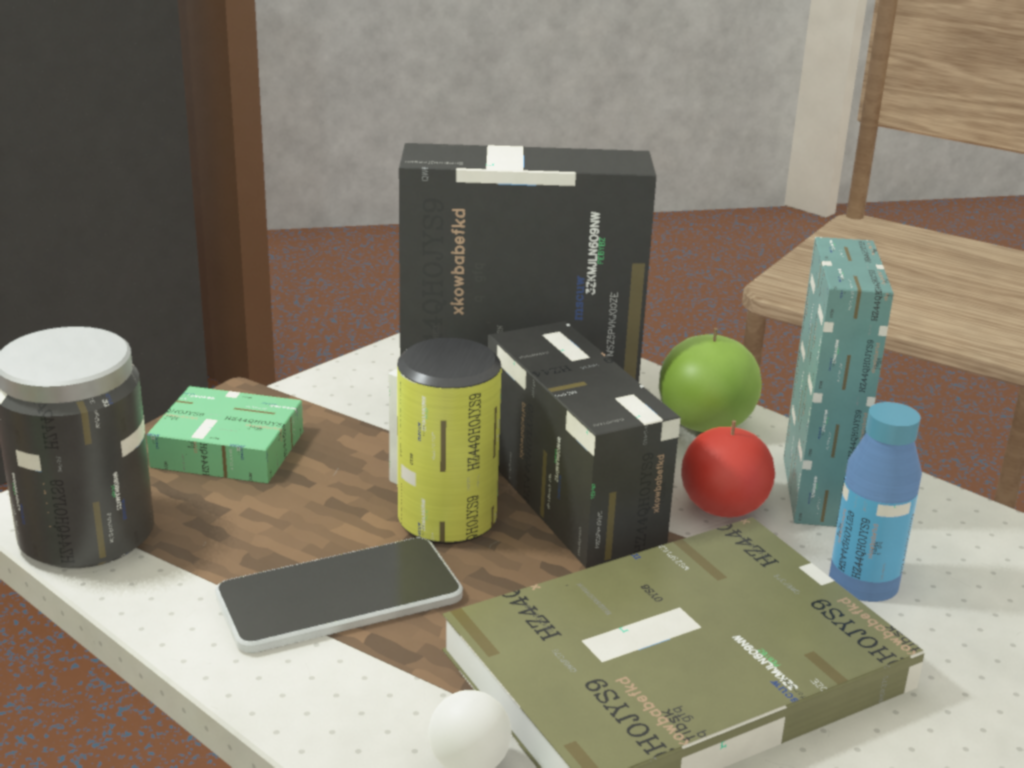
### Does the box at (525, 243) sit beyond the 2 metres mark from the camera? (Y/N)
N.

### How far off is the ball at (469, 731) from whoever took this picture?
Around 0.681 metres.

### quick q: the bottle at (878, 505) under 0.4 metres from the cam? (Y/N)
N.

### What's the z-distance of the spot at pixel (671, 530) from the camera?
Around 0.915 metres.

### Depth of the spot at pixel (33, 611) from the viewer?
Around 1.954 metres.

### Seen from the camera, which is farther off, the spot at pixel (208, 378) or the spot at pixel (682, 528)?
The spot at pixel (208, 378).

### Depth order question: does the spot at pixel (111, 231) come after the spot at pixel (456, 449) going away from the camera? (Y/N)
Y.

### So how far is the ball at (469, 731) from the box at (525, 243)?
Around 0.393 metres.

